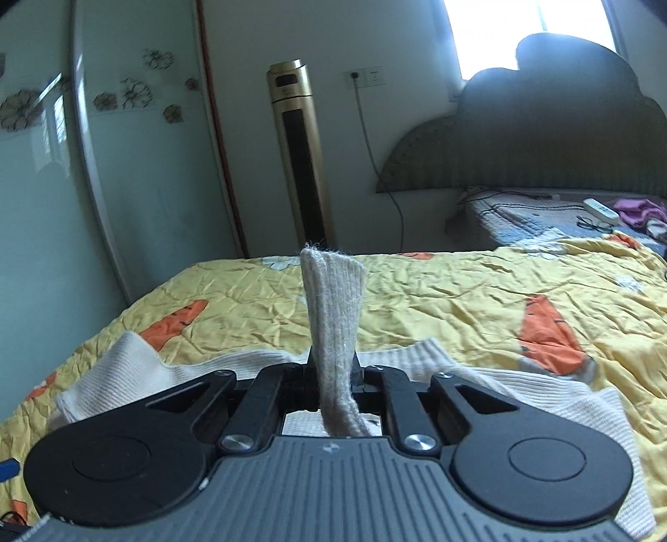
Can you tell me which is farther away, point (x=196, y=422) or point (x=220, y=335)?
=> point (x=220, y=335)
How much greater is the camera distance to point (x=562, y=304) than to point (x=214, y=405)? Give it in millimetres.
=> 332 millimetres
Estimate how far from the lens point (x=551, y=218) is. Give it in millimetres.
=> 820 millimetres
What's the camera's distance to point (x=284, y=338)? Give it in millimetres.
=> 419 millimetres
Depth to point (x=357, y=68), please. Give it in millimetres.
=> 1157 millimetres
